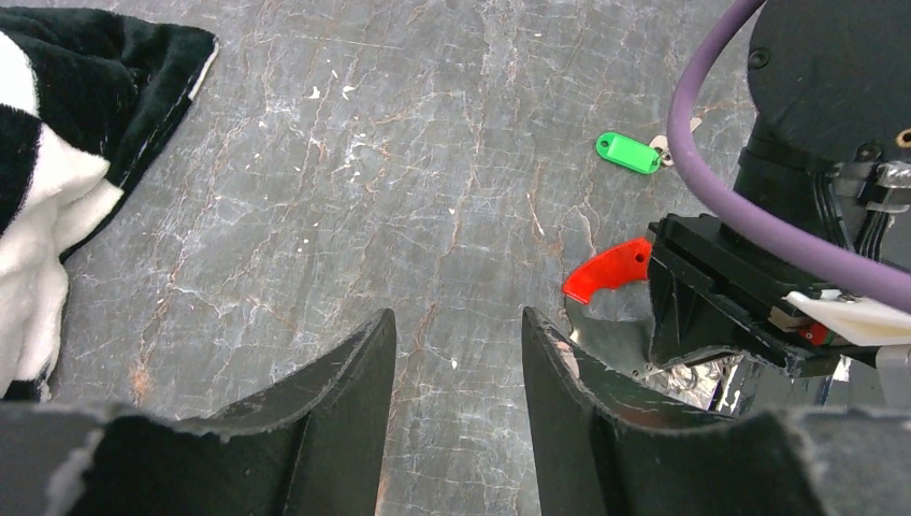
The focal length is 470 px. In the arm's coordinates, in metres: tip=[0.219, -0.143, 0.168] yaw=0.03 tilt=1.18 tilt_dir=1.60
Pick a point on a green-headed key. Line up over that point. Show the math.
Green-headed key: at (627, 153)
Spot straight below the gripper: (461, 359)
Error right in the image: about 0.123 m
Error up in the image: about 0.146 m
Image right, in the arm's axes = (cos(yaw), sin(yaw)) = (cos(0.03), sin(0.03)) = (1.000, 0.030)
Image up, in the arm's axes = (-sin(yaw), cos(yaw)) = (-0.030, 1.000)
Move = error right * image right + error up * image up = 0.123 * (1.000, 0.030) + 0.146 * (-0.030, 1.000) = (0.119, 0.150) m
Goal = tip + move = (0.219, -0.143) + (0.119, 0.150) = (0.338, 0.007) m
Length of the move = sqrt(0.119^2 + 0.150^2) = 0.191 m
Lined up to begin with (within 0.02 m)? 0.191 >= 0.02, so no
